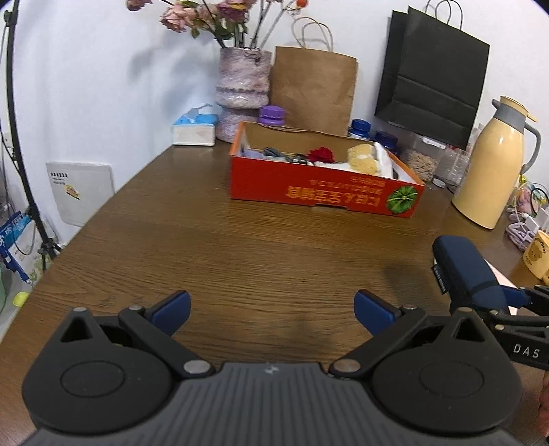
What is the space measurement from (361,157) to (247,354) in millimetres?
351

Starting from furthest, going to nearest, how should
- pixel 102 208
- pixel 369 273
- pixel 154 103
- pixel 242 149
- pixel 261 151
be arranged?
1. pixel 154 103
2. pixel 261 151
3. pixel 242 149
4. pixel 102 208
5. pixel 369 273

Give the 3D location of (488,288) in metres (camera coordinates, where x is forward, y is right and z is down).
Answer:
(0.152, 0.180, 0.050)

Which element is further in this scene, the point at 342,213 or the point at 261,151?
the point at 261,151

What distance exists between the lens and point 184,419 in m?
0.039

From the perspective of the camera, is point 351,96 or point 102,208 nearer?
point 102,208

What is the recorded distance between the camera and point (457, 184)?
2.149 ft

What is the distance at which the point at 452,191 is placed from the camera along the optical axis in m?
0.592

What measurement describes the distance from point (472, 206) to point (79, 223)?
56.76 inches

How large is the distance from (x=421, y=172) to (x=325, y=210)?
395 mm

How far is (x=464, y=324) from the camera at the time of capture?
74mm

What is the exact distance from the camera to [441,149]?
1.793ft

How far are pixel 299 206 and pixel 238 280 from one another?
18.1 centimetres

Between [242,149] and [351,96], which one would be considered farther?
[351,96]

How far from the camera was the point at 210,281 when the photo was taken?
0.833 ft

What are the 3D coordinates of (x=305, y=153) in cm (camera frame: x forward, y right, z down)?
(56.9, 7.6, -17.4)

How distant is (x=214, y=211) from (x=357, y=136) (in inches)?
17.42

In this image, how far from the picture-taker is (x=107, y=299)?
210mm

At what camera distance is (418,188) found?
37.8 cm

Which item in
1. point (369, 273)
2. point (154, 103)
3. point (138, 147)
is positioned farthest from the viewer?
point (138, 147)

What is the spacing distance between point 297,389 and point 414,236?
0.392 meters

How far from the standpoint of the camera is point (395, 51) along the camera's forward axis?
0.453 meters

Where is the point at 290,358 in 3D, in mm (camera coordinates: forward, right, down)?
(195, 15, 108)
